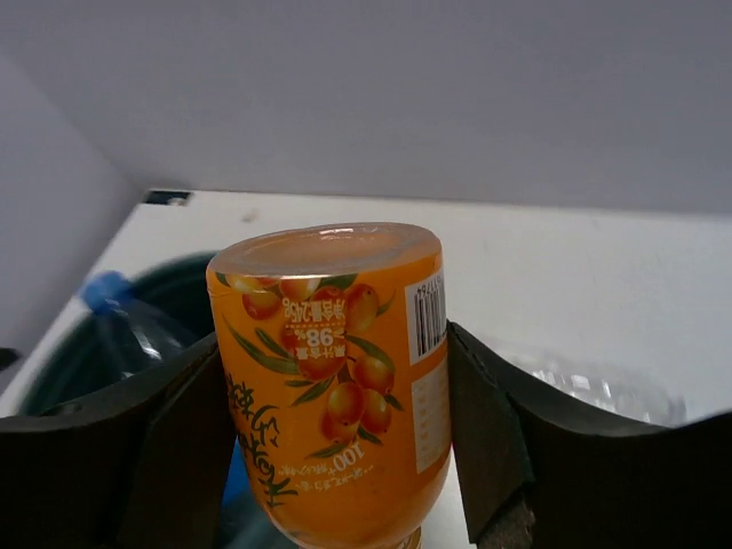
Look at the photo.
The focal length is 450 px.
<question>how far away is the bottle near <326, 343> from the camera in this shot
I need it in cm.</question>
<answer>Depth: 9.9 cm.</answer>
